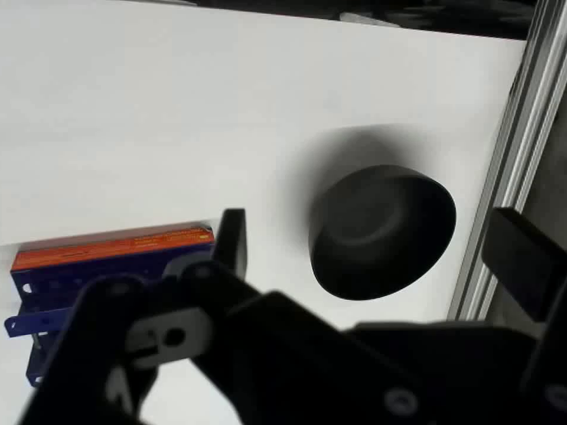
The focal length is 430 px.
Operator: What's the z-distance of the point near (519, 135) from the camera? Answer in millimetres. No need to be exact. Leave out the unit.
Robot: 478
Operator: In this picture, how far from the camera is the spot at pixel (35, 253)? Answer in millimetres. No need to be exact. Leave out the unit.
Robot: 419
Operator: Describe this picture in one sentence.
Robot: A robot gripper is seen over a white surface holding a dark bowl and a blue and orange object, with a metal frame along the right side.
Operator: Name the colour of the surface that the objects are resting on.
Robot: The objects are resting on a white surface.
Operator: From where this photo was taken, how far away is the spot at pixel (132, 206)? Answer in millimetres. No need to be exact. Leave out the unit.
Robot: 427
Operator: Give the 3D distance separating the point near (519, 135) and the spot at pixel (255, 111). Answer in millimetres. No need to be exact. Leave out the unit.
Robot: 298
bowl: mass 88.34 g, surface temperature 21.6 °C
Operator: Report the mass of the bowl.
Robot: 88.34 g
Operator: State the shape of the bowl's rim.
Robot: The bowl's rim is round.
